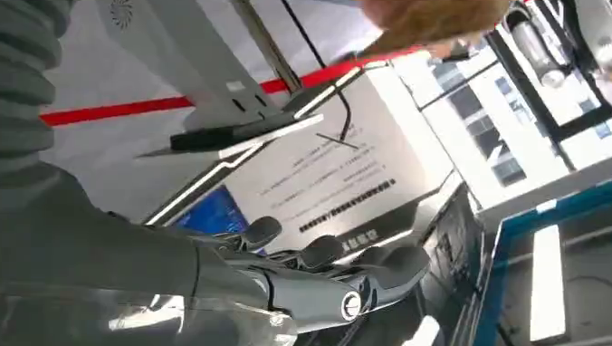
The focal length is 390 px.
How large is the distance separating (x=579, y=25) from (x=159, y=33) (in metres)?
1.471

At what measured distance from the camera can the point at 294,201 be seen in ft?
17.230

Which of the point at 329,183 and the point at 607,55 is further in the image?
the point at 329,183

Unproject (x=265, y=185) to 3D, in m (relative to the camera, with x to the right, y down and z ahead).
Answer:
(-0.538, 0.160, 5.261)

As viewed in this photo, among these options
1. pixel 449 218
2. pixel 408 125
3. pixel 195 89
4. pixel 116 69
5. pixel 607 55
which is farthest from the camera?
pixel 408 125

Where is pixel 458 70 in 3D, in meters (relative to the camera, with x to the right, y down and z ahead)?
(1.819, -1.228, 4.595)

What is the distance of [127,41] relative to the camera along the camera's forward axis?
110.8cm

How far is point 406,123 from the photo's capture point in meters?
4.752

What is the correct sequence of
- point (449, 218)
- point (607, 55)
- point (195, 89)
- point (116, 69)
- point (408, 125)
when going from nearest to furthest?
point (195, 89)
point (607, 55)
point (116, 69)
point (449, 218)
point (408, 125)

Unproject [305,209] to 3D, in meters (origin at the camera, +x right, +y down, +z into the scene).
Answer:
(-0.006, 0.487, 5.262)

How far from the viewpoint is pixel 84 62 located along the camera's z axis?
6.897 feet

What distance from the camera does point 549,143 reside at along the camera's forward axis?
4567 mm

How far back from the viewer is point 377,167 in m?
4.892

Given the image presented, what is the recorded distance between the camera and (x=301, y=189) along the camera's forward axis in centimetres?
518.9

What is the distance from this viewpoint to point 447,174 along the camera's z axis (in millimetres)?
4951

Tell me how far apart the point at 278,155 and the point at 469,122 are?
242.0cm

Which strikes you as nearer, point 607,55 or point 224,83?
point 224,83

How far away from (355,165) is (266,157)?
1.158 metres

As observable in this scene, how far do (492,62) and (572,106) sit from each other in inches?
42.31

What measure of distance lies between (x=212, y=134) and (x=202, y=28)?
1.175 feet

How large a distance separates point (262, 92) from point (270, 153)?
3.986 m

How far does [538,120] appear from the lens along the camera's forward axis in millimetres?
4531

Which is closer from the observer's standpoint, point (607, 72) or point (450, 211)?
point (607, 72)
